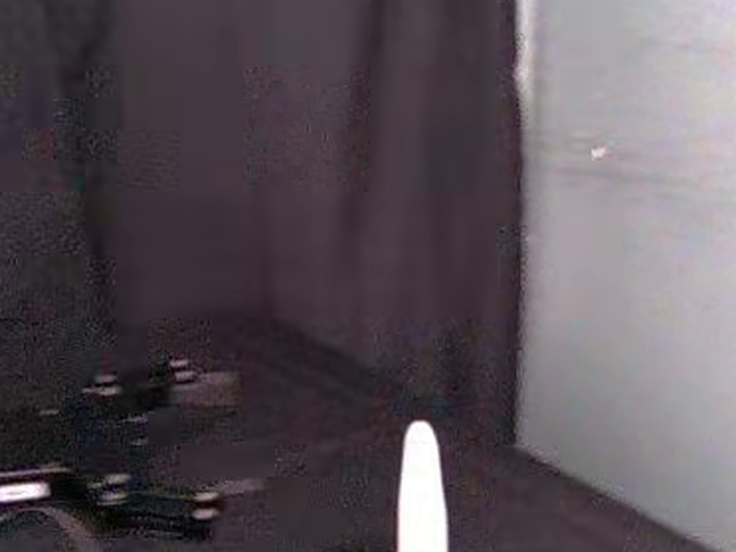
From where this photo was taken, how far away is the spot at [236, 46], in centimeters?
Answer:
approximately 81.7cm
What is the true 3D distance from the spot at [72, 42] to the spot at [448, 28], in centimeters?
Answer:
approximately 39.2cm
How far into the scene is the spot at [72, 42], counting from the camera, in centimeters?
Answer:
approximately 74.6cm
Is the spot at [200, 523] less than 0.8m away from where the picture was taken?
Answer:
yes
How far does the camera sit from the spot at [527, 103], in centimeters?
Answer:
approximately 89.8cm
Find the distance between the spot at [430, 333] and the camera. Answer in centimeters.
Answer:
approximately 97.7cm
